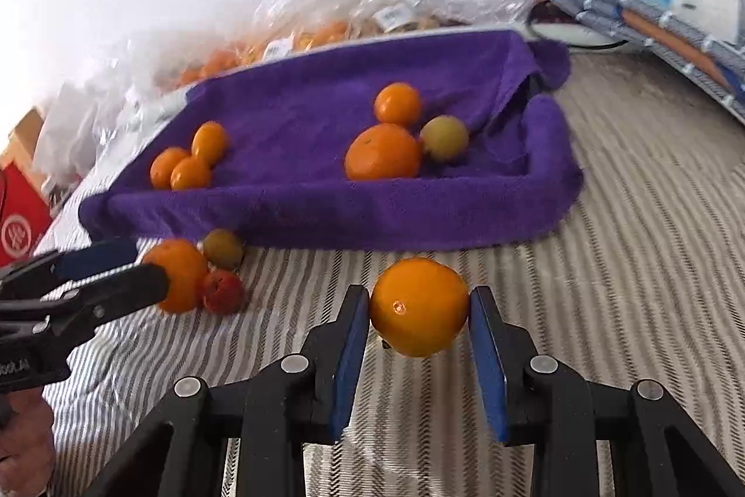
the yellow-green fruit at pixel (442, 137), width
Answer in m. 0.026
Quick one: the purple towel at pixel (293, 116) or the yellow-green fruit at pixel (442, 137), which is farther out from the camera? purple towel
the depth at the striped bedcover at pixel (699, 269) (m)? 0.132
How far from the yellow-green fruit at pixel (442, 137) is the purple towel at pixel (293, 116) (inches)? 6.6
